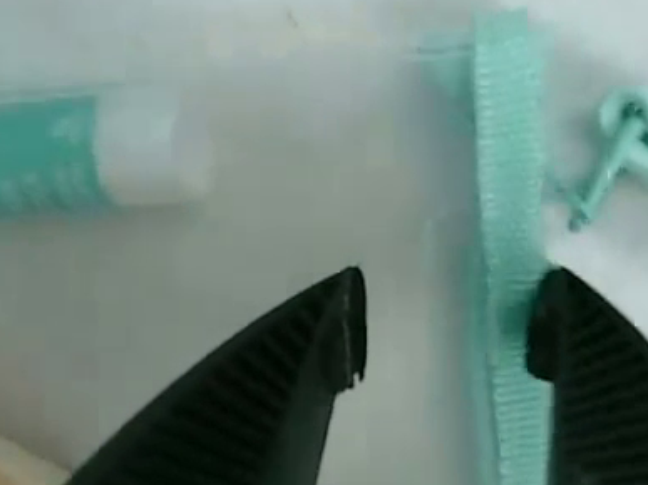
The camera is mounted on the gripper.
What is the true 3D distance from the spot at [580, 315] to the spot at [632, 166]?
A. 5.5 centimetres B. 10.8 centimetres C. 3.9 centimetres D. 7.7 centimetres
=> C. 3.9 centimetres
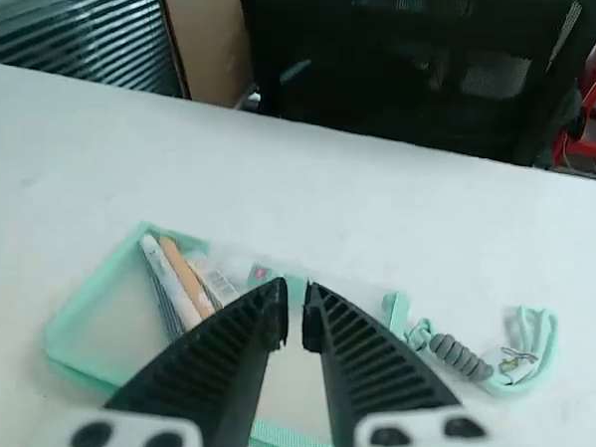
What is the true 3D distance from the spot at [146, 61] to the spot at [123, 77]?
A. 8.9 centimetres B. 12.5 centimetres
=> A. 8.9 centimetres
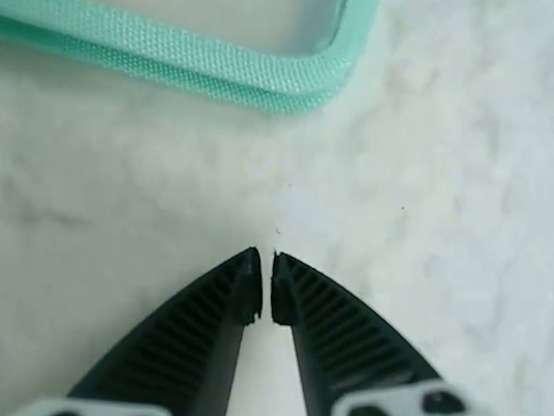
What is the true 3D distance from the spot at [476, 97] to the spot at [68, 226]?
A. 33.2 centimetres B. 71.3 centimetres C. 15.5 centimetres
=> C. 15.5 centimetres
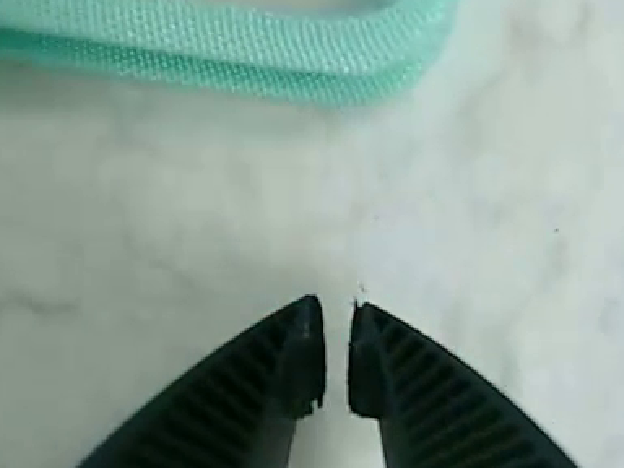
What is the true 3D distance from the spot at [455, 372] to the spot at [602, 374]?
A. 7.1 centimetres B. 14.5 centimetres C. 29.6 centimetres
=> A. 7.1 centimetres
